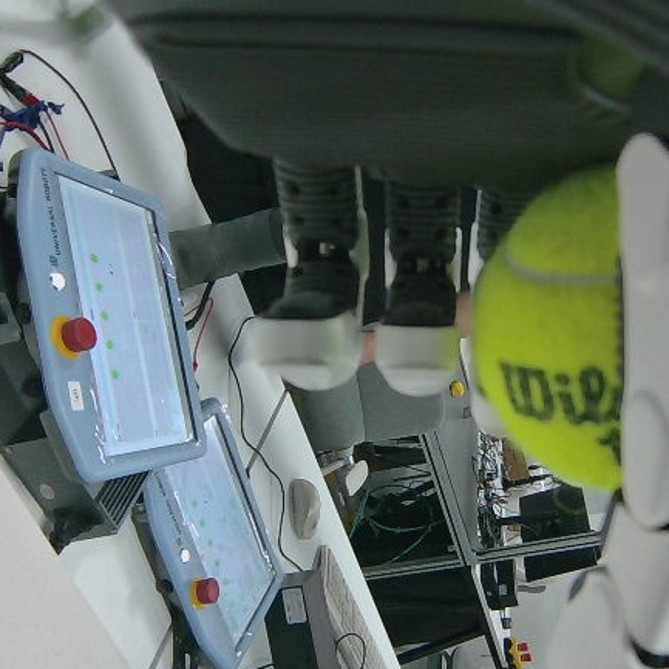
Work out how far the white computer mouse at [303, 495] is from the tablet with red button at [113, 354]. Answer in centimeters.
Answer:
64cm.
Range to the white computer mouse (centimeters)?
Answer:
127cm.
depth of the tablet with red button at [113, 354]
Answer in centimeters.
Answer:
68cm.
